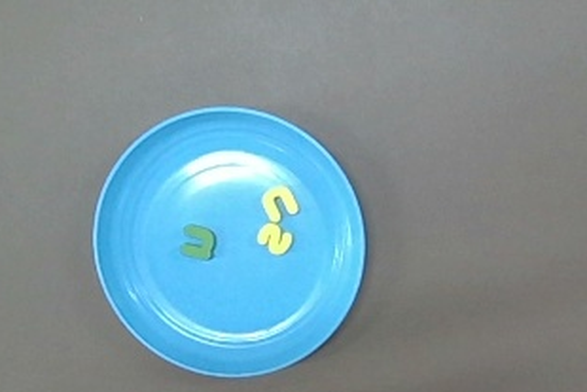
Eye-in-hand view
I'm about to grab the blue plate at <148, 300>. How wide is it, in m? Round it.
0.20
